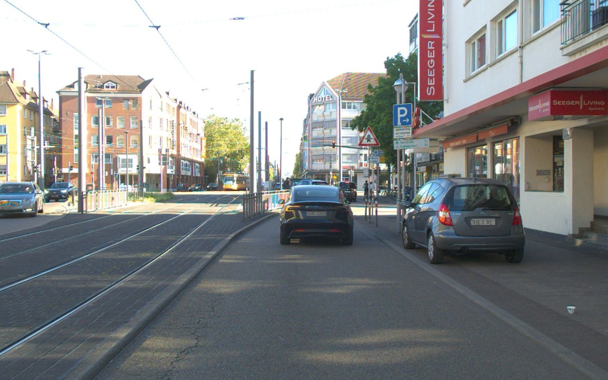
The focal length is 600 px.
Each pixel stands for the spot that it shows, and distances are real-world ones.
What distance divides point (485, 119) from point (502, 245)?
8.69m

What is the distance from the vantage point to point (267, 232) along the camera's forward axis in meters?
18.8

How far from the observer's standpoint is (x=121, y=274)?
9821 millimetres

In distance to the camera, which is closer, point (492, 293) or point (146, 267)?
point (492, 293)

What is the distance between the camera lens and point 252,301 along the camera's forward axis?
311 inches

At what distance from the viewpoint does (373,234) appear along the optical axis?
1820cm

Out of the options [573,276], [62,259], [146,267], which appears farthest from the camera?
[62,259]

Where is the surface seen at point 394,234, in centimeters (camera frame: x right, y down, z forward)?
(268, 125, 1778)

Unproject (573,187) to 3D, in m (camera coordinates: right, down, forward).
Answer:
(6.52, -0.06, 14.44)

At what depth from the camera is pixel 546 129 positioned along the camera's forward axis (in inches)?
628

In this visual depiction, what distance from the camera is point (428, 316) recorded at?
6970 mm

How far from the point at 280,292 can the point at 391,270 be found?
291 cm

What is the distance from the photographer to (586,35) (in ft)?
43.6

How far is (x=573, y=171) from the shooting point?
1443 centimetres

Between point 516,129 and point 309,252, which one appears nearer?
point 309,252

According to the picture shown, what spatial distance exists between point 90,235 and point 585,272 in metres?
12.8

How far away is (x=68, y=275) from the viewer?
9.66 m

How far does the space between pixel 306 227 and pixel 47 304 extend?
762cm

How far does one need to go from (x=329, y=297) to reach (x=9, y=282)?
16.0 ft

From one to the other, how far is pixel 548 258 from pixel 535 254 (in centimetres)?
55

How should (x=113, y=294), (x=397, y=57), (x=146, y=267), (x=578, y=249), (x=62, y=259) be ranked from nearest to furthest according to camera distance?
1. (x=113, y=294)
2. (x=146, y=267)
3. (x=62, y=259)
4. (x=578, y=249)
5. (x=397, y=57)

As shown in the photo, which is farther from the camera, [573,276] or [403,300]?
[573,276]

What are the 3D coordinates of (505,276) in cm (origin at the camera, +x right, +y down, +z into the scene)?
(328, 134, 974)
